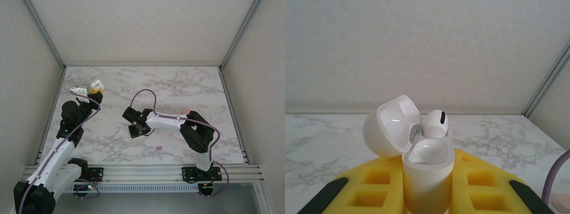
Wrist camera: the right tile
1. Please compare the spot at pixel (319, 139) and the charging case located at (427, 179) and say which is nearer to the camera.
The charging case located at (427, 179).
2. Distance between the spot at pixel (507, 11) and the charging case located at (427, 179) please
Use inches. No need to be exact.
Roughly 25 inches.
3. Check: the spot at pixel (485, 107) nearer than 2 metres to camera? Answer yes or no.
Yes.
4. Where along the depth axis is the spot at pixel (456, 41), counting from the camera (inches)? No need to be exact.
Roughly 21 inches.
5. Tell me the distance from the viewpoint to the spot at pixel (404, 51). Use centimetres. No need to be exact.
Roughly 51 centimetres.
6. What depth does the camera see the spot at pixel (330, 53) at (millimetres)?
Roughly 450 millimetres.
